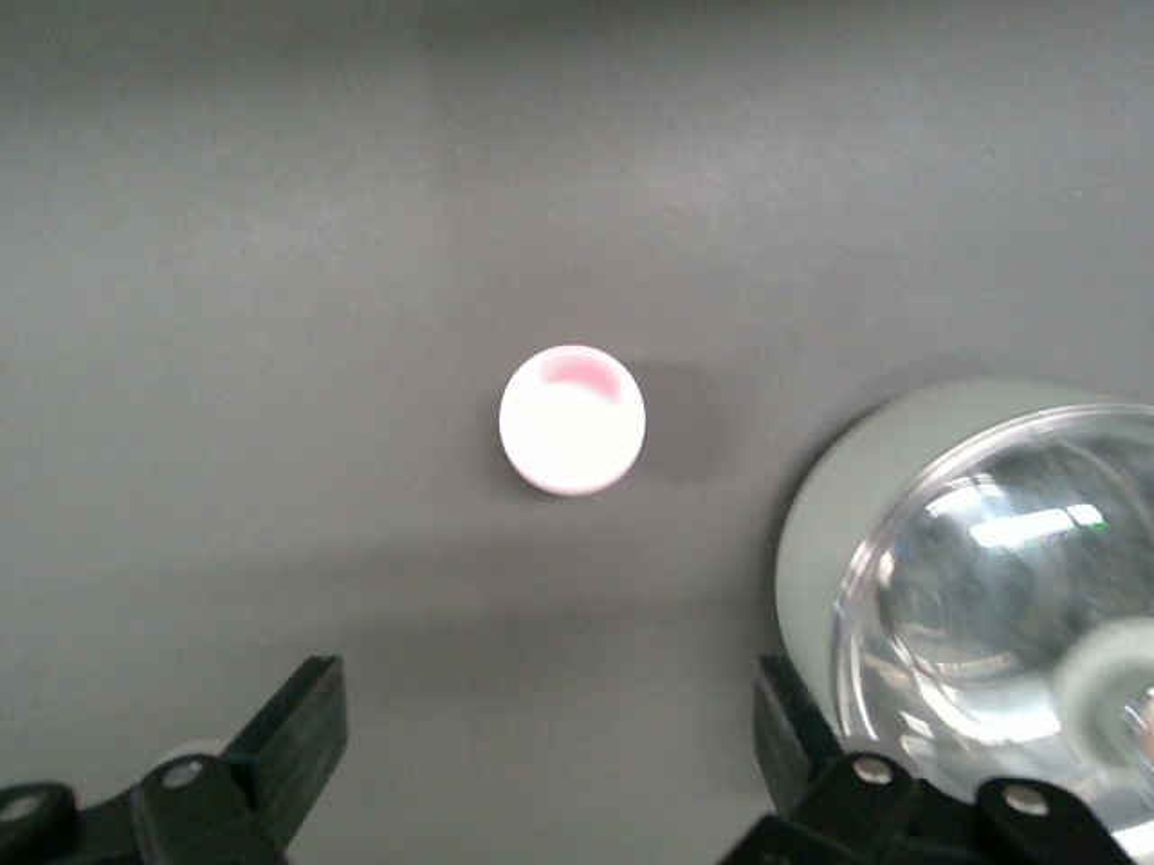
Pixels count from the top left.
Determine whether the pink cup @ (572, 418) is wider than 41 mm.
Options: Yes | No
Yes
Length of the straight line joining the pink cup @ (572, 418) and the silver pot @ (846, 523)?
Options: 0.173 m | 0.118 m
0.173 m
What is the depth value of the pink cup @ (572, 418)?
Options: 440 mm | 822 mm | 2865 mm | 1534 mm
440 mm
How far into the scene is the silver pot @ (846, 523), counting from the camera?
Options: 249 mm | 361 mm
361 mm
